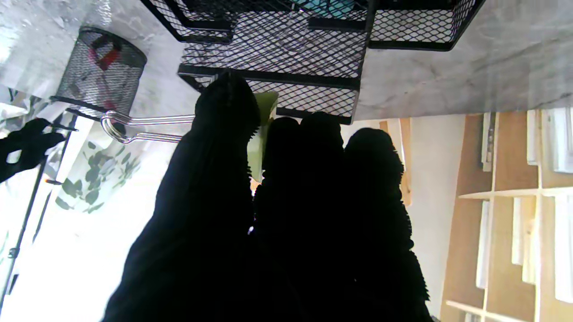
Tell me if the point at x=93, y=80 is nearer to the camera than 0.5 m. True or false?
True.
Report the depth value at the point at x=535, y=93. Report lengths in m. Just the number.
0.239
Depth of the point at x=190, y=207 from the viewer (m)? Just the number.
0.073
